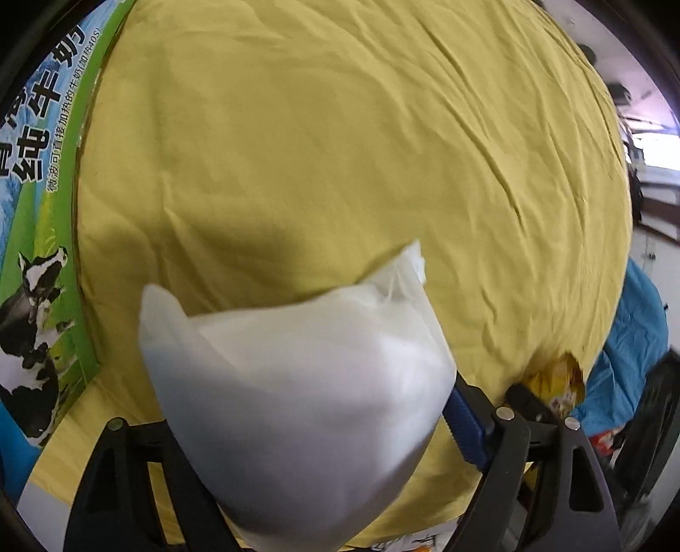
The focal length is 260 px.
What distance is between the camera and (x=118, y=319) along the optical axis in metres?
0.075

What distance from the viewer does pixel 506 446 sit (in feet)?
0.185

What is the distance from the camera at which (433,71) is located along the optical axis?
0.271 ft
